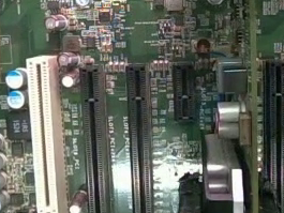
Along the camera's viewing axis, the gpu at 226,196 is 4.8 inches out.
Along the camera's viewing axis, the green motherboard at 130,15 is 7.4 inches out.
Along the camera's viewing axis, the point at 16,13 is 7.6 inches out.
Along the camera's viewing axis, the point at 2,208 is 8.3 inches out.
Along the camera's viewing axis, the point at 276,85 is 7.1 inches out.
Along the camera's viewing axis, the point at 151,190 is 8.0 inches out.
